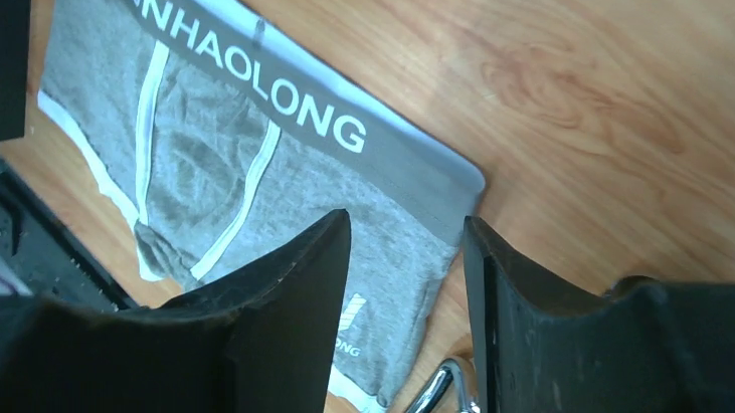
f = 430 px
Q: L/R offset to the waistband located at (302, 101) from the tips? Tell me briefly.
A: Probably 5.7 centimeters to the left.
Q: Would the gripper still be short of the waistband located at (302, 101) after advancing 20 centimeters in the direction it points? Answer yes or no.
A: no
